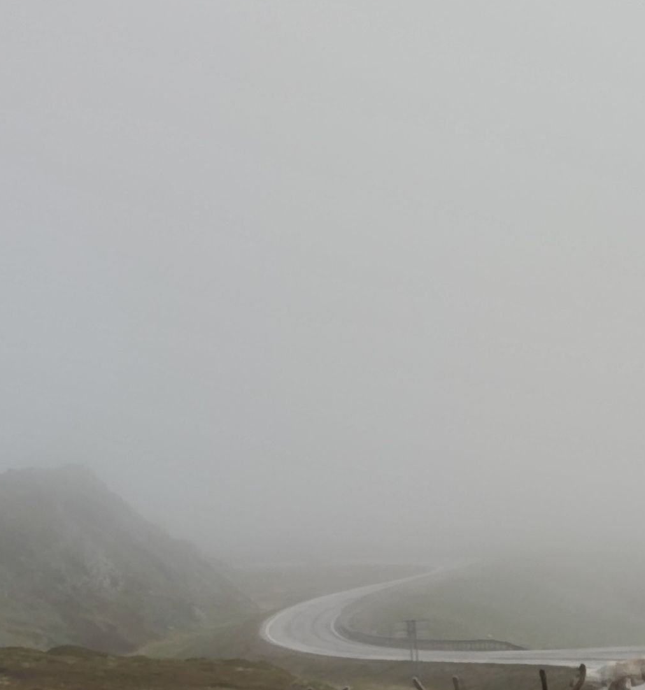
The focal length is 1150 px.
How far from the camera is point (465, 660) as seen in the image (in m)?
73.6

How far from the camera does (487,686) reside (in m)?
58.6

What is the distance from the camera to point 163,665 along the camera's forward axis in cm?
5985

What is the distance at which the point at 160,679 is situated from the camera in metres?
49.8

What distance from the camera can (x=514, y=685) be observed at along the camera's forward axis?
5665 cm

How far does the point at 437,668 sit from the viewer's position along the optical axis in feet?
229

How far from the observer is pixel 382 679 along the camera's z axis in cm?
6948
